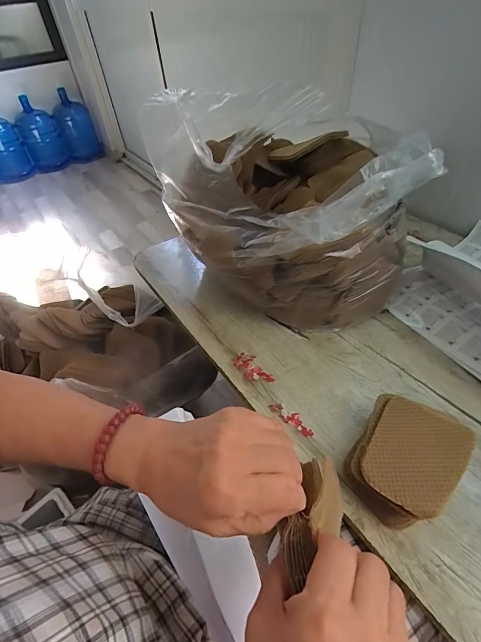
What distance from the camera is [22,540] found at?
0.686ft

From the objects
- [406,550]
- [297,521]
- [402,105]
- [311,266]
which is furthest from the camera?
[402,105]

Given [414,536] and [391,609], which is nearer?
[391,609]

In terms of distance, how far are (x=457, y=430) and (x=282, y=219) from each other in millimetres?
326

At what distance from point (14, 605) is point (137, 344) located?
63.8 cm

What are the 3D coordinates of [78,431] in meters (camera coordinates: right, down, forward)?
(-0.131, 0.089, 0.270)

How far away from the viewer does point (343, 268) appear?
0.462 m

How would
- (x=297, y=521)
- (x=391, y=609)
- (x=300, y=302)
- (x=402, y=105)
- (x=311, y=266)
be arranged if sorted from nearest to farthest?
(x=391, y=609) → (x=297, y=521) → (x=311, y=266) → (x=300, y=302) → (x=402, y=105)

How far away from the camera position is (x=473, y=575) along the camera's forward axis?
1.088 feet

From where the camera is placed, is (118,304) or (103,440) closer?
(103,440)

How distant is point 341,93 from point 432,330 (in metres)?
0.731

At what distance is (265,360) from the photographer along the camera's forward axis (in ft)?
1.737

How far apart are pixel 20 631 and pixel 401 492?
0.334 metres

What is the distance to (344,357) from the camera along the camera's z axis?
20.73 inches

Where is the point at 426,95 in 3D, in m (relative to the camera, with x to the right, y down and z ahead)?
(0.548, -0.664, 0.987)

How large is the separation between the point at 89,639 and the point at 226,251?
411mm

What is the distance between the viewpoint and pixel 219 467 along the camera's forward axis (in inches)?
8.00

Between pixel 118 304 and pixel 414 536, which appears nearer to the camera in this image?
pixel 414 536

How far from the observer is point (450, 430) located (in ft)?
1.270

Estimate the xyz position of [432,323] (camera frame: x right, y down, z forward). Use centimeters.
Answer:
(31.7, 0.4, 55.5)

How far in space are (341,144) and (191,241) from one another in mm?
315

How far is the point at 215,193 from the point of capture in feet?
1.539

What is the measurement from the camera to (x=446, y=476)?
35.6cm
